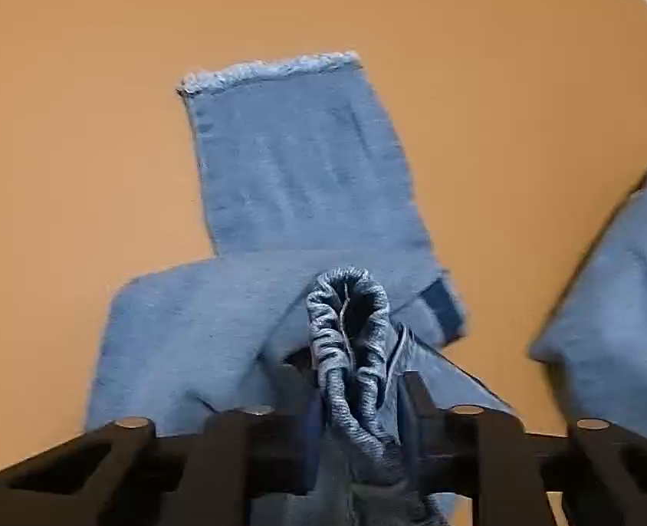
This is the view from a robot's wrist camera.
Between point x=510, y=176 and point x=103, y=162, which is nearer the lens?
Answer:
point x=103, y=162
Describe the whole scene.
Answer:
A black gripper is holding a gathered, ribbed-looking part of a blue denim garment. More of the fabric lies folded behind it, including a section with a frayed edge at the top. Another piece of blue fabric is partly visible at the right side.
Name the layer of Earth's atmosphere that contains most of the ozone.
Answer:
The stratosphere
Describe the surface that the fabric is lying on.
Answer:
The fabric is lying on a plain, flat, orange-tan surface.
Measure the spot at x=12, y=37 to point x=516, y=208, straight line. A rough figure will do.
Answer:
~35 centimetres
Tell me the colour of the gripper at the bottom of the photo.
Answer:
The gripper is black.
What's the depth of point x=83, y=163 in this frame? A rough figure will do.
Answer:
~31 centimetres
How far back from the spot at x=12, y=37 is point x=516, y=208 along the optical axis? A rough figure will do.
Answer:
~8 centimetres
